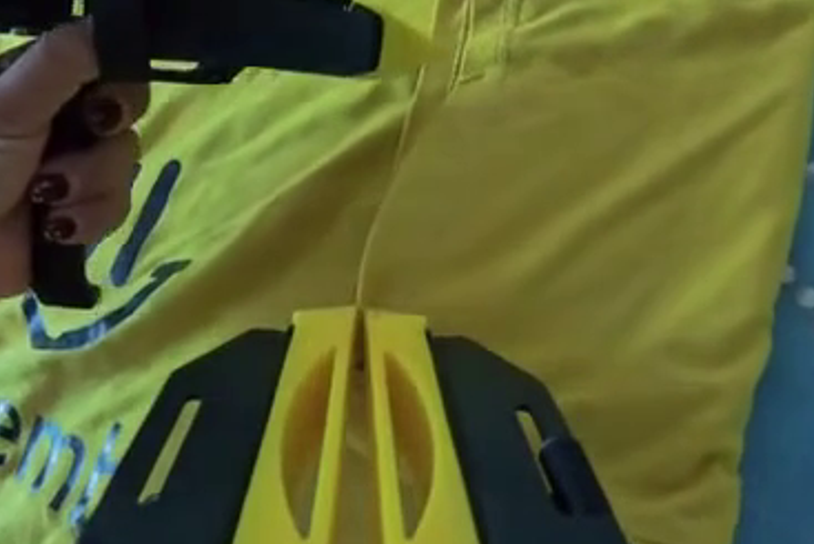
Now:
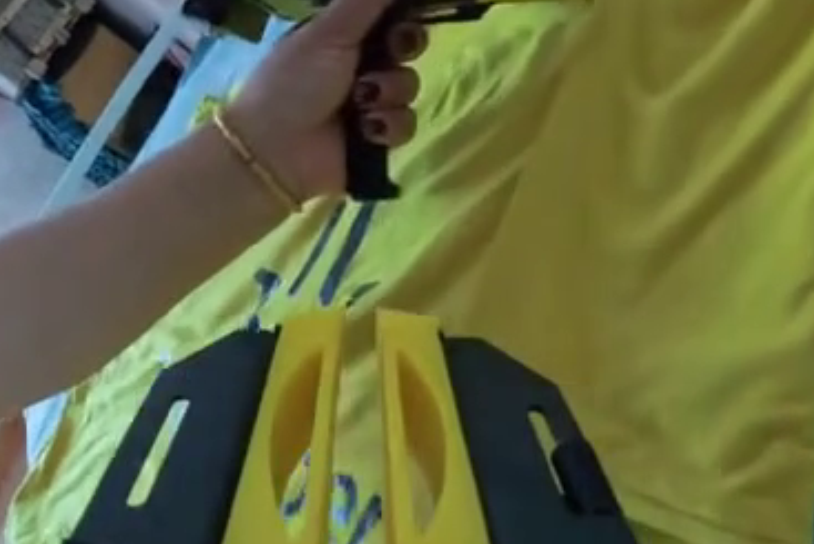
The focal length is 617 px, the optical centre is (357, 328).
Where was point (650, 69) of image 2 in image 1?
[514, 56]
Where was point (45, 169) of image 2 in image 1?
out of view
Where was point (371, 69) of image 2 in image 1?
moved
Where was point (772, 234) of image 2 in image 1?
[653, 246]
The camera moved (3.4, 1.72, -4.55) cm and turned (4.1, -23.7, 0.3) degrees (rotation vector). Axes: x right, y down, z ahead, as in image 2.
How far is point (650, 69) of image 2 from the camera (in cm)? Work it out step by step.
Same point in image 1: (514, 56)
Lens distortion: too large to triangulate
Depth ≈ 28.0 cm
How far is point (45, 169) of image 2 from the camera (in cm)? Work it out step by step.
Same point in image 1: out of view, so can't triangulate
Depth ≈ 325.7 cm
